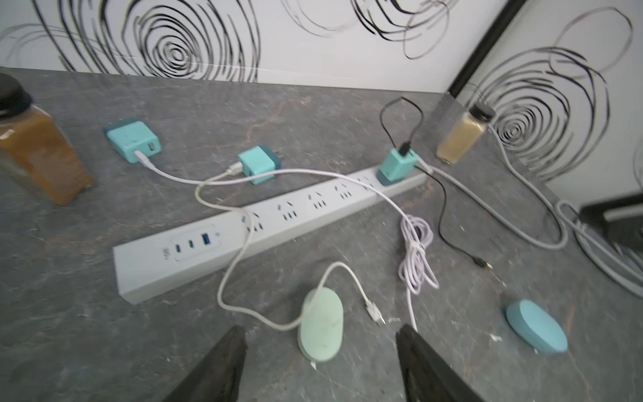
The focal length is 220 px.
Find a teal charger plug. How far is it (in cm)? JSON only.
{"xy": [396, 168], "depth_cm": 29.7}
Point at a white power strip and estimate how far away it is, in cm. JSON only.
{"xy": [163, 260], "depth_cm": 20.0}
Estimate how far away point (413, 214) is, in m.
0.357
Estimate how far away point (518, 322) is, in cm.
27.5
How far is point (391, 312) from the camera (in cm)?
25.8
